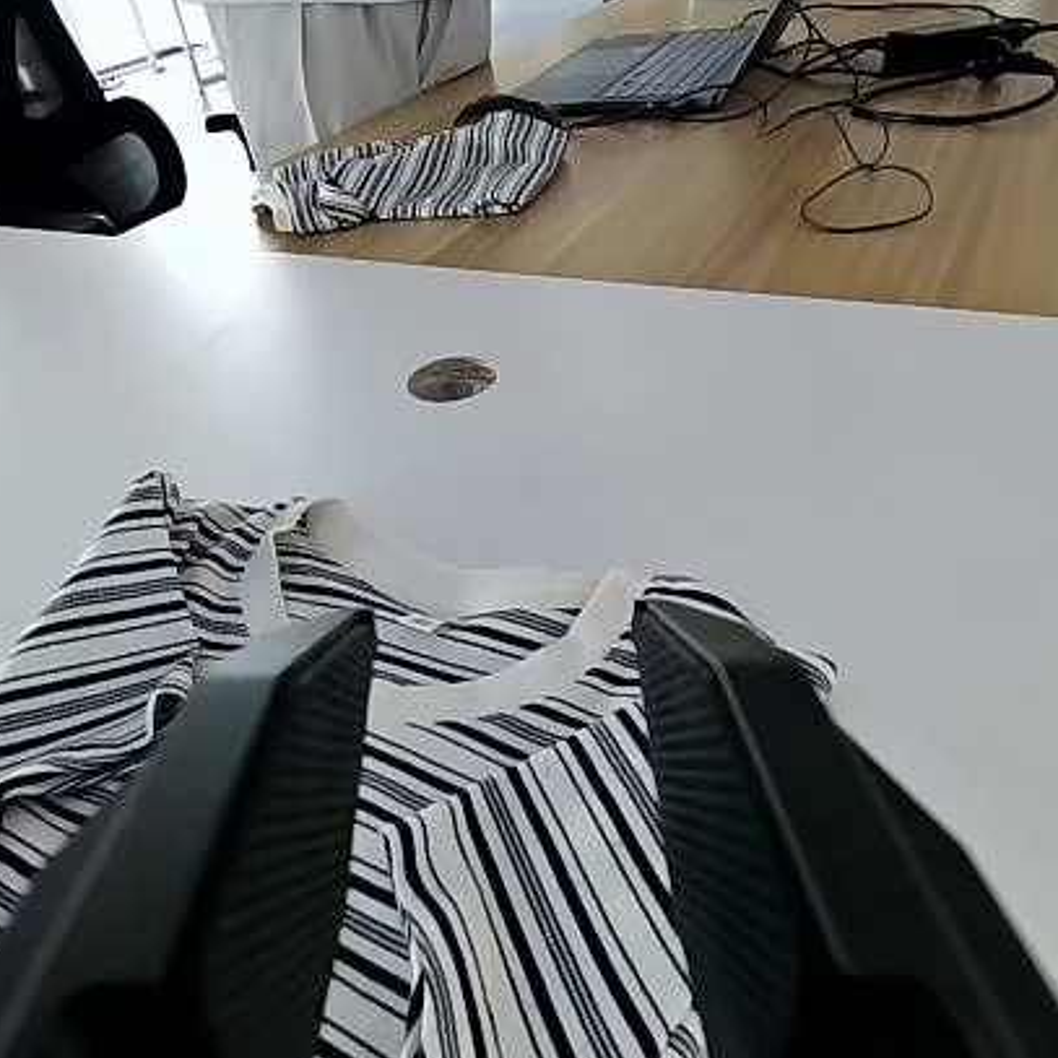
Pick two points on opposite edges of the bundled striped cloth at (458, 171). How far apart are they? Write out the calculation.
Physical span ≈ 24.0 cm
Endpoints: (270, 216), (564, 147)
Apparent span = √((564 - 270)² + (216 - 147)²) = 302 px
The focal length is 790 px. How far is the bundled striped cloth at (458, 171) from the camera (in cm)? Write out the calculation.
Distance from the camera = focal length × physical span / apparent span = 790 × 24.0 / 302 = 62.8 cm
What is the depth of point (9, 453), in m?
0.41
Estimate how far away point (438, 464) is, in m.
0.35
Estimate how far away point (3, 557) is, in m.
0.34
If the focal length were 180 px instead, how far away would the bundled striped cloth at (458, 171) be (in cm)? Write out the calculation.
Distance from the camera = focal length × physical span / apparent span = 180 × 24.0 / 302 = 14.3 cm
